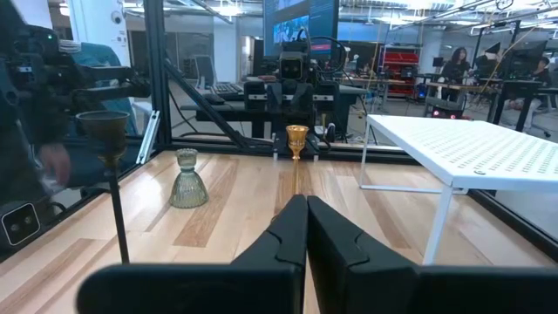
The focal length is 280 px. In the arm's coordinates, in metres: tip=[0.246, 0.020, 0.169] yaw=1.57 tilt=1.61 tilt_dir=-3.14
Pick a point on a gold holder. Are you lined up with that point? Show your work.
Gold holder: pixel (297, 131)
Spot straight below the gripper: below the picture
Gap right in the picture ≈ 0.015 m
Gap up in the picture ≈ 0.280 m
Picture right, in the arm's axes = (cos(yaw), sin(yaw)) = (cos(1.57), sin(1.57)) = (0.001, 1.000)
Picture up, in the arm's axes = (-sin(yaw), cos(yaw)) = (-1.000, 0.001)
Move = gap right * picture right + gap up * picture up = 0.015 * (0.001, 1.000) + 0.280 * (-1.000, 0.001) = (-0.280, 0.015) m
Goal = tip + move = (0.246, 0.020) + (-0.280, 0.015) = (-0.034, 0.035) m
Distance to move = sqrt((-0.280)^2 + 0.015^2) = 0.280 m
Lined up (within 0.02 m)? 0.280 >= 0.02, so no
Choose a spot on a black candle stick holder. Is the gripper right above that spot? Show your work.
Black candle stick holder: pixel (103, 123)
Spot straight below the gripper: below the picture
Gap right in the picture ≈ -0.126 m
Gap up in the picture ≈ 0.081 m
Picture right, in the arm's axes = (cos(yaw), sin(yaw)) = (cos(1.57), sin(1.57)) = (0.001, 1.000)
Picture up, in the arm's axes = (-sin(yaw), cos(yaw)) = (-1.000, 0.001)
Move = gap right * picture right + gap up * picture up = -0.126 * (0.001, 1.000) + 0.081 * (-1.000, 0.001) = (-0.081, -0.126) m
Goal = tip + move = (0.246, 0.020) + (-0.081, -0.126) = (0.165, -0.106) m
Distance to move = sqrt((-0.081)^2 + (-0.126)^2) = 0.150 m
Lined up (within 0.02 m)? 0.150 >= 0.02, so no
